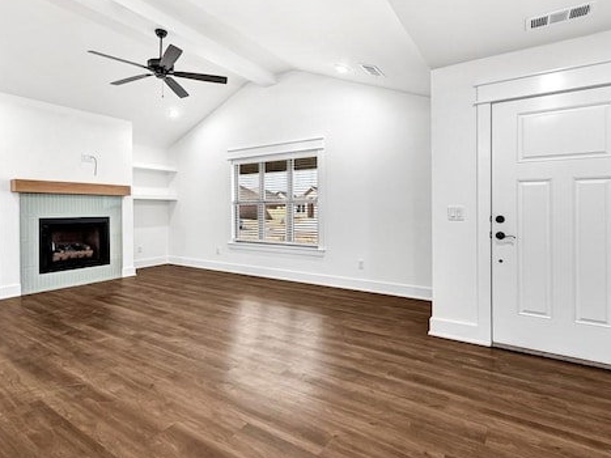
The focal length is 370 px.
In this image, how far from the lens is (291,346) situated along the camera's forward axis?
3.25 m

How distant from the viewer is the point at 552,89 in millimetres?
2986

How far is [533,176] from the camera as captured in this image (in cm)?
312

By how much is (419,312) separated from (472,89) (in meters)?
2.43

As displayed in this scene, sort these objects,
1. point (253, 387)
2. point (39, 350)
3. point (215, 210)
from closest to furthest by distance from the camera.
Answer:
point (253, 387), point (39, 350), point (215, 210)

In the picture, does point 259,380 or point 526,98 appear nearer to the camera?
point 259,380

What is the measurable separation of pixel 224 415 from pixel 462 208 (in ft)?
8.53

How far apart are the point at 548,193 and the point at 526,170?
0.78ft

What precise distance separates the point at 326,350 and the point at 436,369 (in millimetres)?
857

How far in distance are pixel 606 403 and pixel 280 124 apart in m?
5.15

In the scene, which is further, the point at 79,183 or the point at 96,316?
the point at 79,183

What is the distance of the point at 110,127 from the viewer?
5.98 m

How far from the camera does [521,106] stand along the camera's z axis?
10.3 ft

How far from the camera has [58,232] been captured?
553cm

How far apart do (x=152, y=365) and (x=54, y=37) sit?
13.0ft

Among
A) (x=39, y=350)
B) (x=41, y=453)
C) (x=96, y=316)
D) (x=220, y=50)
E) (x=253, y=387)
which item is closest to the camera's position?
(x=41, y=453)

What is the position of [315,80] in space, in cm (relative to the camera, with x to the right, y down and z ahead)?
(15, -232, 573)

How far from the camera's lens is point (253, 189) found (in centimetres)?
657

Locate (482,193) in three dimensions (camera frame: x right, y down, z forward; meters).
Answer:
(1.52, -0.32, 3.33)

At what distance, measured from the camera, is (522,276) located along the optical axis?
3.21 m

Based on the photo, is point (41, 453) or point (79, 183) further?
point (79, 183)

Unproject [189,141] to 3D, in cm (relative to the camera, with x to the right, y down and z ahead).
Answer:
(-238, -178, 734)

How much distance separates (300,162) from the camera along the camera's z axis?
236 inches
